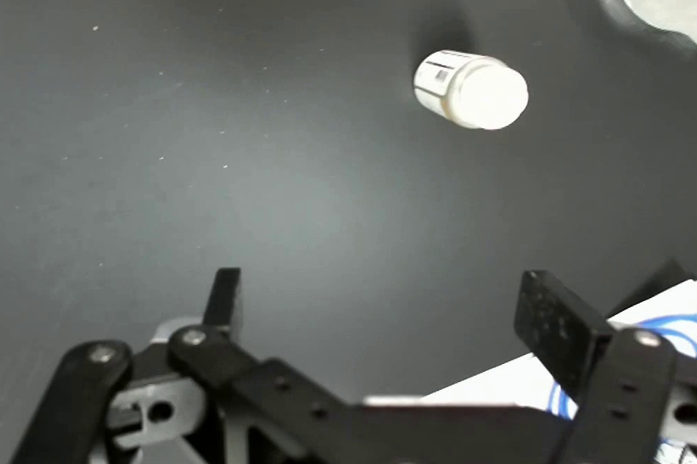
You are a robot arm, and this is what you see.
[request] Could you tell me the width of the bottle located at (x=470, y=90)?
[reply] approx. 5.2 centimeters
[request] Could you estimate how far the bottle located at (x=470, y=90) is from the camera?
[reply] approx. 35.3 centimeters
